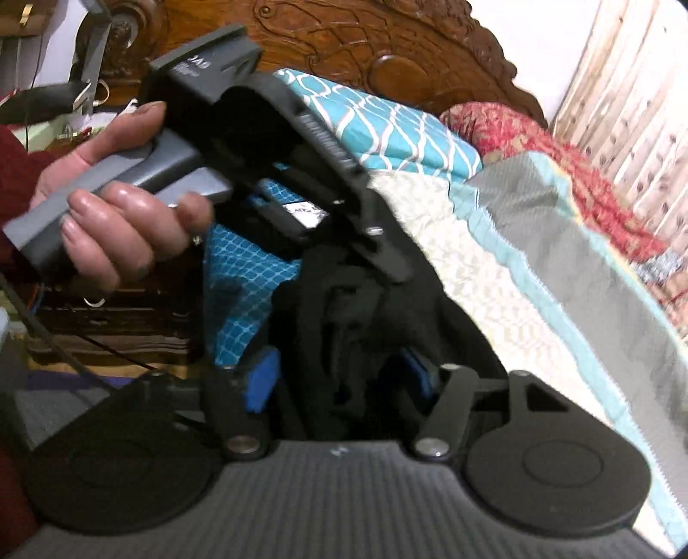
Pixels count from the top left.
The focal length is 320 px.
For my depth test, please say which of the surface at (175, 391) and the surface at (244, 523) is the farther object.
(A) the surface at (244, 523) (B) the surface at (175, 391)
B
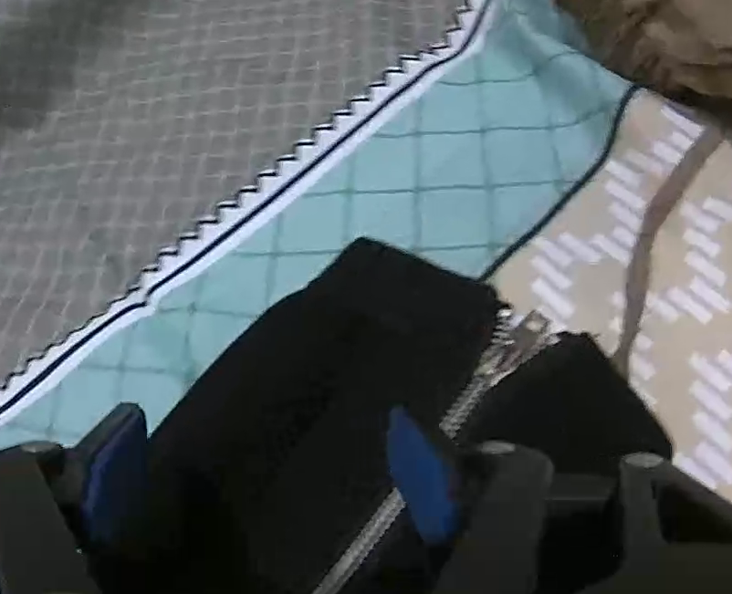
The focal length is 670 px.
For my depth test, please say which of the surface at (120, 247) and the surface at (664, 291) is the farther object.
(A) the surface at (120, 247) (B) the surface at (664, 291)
A
